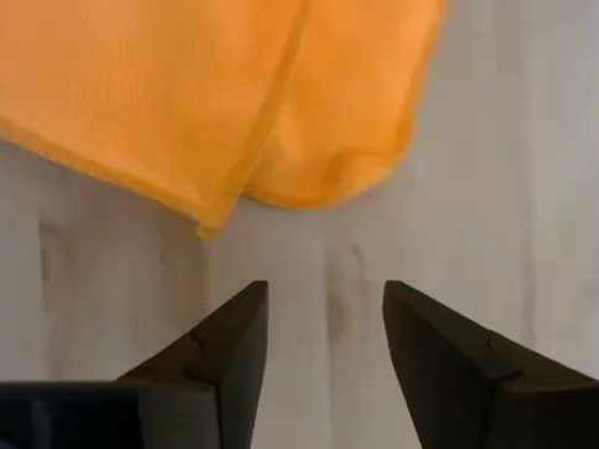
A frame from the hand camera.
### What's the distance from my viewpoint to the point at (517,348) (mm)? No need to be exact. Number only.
69

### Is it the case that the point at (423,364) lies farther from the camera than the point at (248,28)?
No.

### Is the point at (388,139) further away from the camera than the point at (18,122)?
Yes.

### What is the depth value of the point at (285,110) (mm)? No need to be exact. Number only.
136

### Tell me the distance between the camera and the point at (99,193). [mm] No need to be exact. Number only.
127

